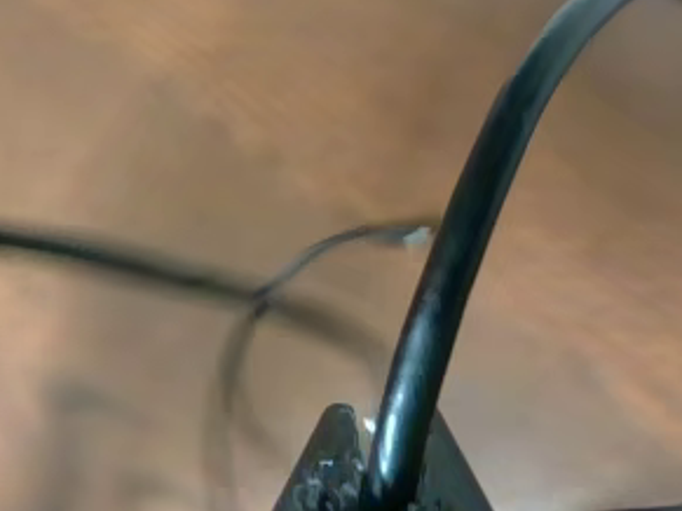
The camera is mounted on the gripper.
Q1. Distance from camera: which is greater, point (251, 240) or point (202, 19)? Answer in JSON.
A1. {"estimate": "point (202, 19)"}

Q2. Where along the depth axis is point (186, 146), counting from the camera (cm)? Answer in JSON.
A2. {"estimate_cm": 55.6}

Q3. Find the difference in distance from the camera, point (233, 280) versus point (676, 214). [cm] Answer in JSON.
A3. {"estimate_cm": 10.9}

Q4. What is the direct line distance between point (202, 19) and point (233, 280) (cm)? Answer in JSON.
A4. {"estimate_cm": 22.7}

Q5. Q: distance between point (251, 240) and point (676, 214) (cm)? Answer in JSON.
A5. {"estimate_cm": 25.8}

